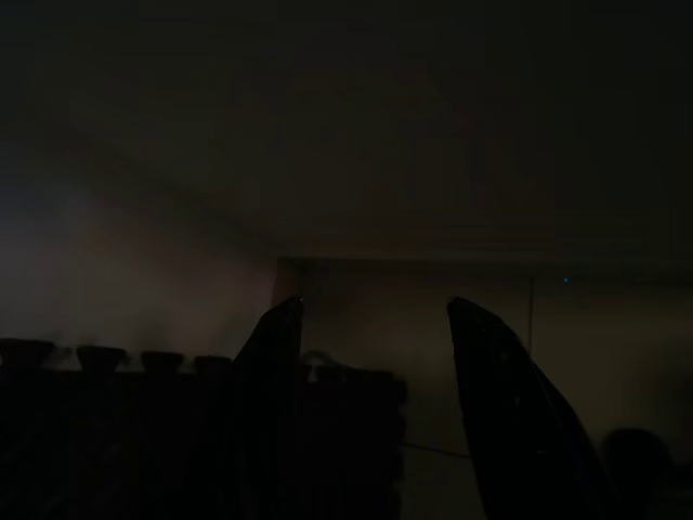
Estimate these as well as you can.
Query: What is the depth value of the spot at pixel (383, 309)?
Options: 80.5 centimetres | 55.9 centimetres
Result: 80.5 centimetres
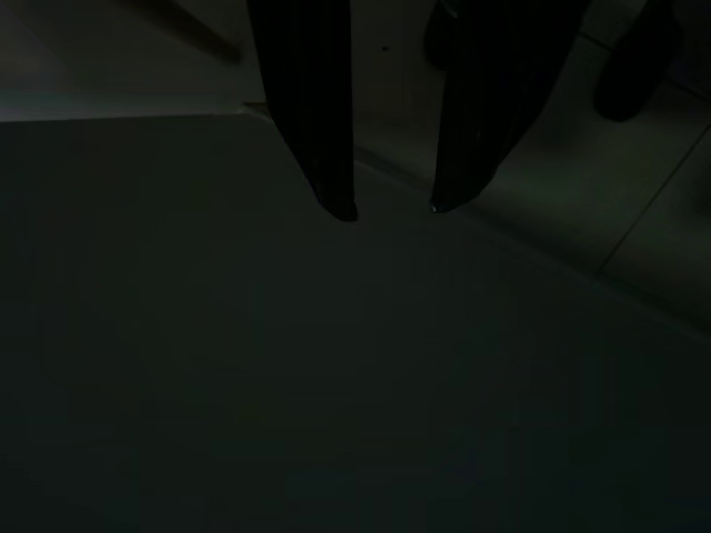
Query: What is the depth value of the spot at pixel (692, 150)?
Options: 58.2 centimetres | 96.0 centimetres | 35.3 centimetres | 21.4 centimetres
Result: 58.2 centimetres
